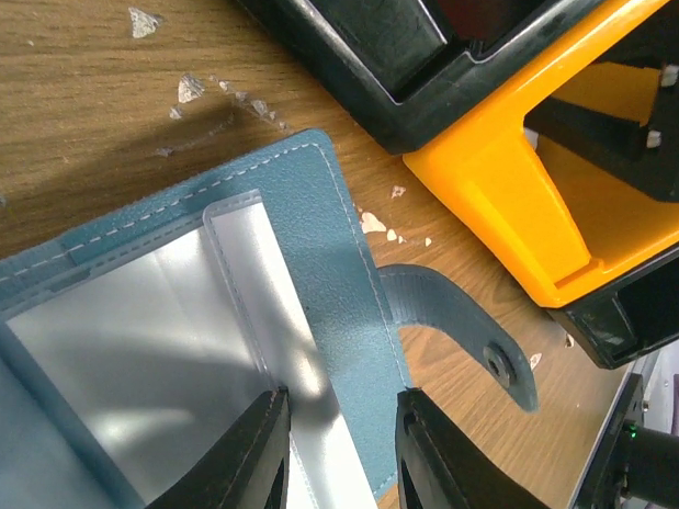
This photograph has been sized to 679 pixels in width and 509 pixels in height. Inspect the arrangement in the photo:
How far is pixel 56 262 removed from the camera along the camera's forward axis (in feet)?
0.240

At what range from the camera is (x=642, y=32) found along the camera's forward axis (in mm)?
108

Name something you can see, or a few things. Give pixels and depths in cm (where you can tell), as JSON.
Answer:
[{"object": "clear pocket", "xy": [156, 325]}, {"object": "snap strap", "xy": [473, 336], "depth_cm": 12.5}]

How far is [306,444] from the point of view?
0.319 ft

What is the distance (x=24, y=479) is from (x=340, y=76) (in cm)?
9.4

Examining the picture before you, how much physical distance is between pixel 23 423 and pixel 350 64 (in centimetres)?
8.8

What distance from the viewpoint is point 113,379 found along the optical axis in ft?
0.254

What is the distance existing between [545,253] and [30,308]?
15.4cm

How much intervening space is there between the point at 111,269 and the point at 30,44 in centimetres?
4.2

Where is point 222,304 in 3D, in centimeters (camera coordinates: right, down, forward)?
(-2.4, 1.0, 8.7)

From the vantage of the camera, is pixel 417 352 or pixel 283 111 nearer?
pixel 283 111

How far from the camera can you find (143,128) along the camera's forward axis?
9.1cm

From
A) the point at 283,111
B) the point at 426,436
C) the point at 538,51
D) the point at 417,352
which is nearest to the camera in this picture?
the point at 426,436

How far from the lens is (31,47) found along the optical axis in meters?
0.077

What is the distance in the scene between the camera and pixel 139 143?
90 mm

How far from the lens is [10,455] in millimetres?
68

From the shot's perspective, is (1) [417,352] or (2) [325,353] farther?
(1) [417,352]

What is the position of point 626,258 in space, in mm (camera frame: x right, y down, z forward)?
(115, 2, 170)
